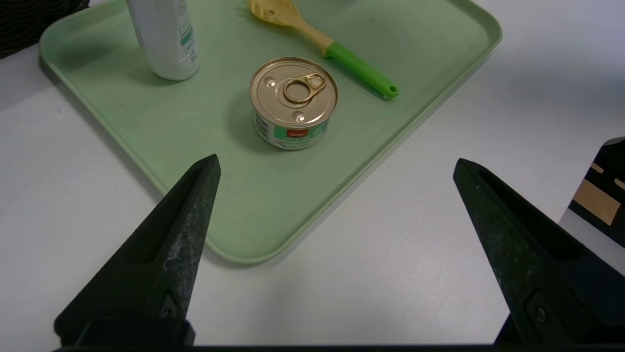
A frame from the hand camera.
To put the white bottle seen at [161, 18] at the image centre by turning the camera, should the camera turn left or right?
left
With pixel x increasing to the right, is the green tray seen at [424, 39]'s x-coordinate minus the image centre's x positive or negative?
positive
